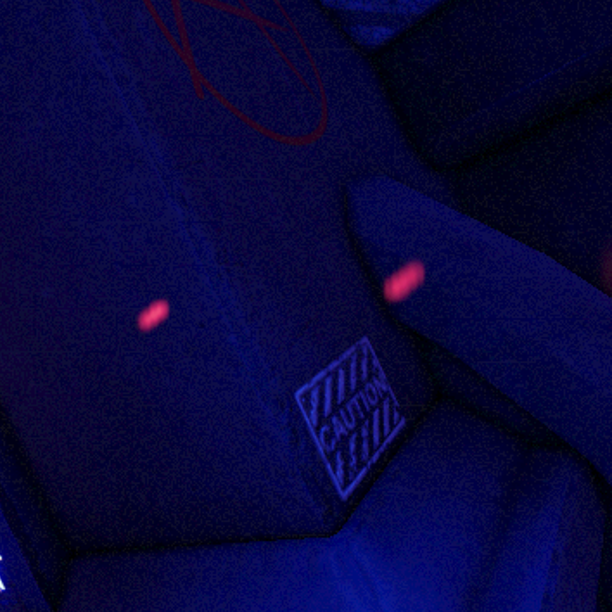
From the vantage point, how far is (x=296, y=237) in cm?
324

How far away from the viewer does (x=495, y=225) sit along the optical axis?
5.50 meters

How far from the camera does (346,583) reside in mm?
2552

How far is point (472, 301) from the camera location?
11.5 feet

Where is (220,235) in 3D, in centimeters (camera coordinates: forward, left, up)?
(271, 43, 35)

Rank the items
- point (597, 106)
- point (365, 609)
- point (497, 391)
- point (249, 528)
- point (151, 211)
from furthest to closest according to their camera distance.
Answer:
point (597, 106)
point (497, 391)
point (249, 528)
point (151, 211)
point (365, 609)

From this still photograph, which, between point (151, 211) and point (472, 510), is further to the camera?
point (472, 510)

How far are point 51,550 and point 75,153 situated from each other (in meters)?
3.00

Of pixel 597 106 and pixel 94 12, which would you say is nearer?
pixel 94 12

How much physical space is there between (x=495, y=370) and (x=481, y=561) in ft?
3.82

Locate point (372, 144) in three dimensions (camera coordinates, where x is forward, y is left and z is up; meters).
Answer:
(4.54, -0.52, 1.32)

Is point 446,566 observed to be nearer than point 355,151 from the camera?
Yes

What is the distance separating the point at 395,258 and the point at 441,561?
5.89ft

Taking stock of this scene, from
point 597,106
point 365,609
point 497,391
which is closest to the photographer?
point 365,609

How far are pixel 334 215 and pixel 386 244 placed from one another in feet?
1.29

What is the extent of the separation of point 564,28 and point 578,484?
11.1 ft

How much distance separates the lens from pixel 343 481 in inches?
113

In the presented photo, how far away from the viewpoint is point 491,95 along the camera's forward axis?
4.81 m

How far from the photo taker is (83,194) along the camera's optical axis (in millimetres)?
2861

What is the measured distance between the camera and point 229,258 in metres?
2.71

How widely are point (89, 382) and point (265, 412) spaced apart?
133cm

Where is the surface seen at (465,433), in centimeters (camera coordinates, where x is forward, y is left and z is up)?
(373, -103, -83)

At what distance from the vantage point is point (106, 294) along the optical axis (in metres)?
3.01
